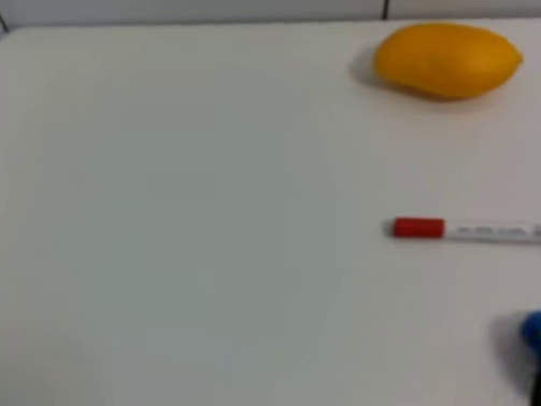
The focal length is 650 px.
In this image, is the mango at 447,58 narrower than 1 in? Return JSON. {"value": false}
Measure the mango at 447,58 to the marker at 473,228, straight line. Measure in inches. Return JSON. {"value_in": 5.8}
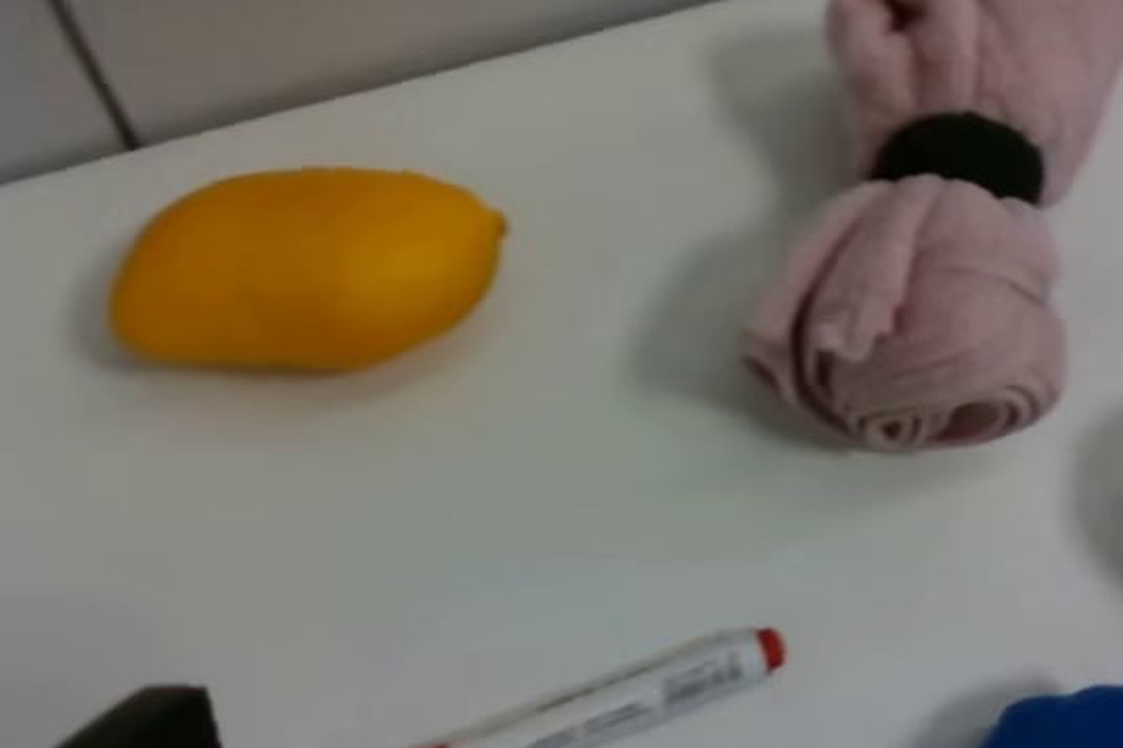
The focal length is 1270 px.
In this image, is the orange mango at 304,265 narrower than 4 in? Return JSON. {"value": true}
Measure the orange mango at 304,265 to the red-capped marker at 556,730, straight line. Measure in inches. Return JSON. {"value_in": 5.8}
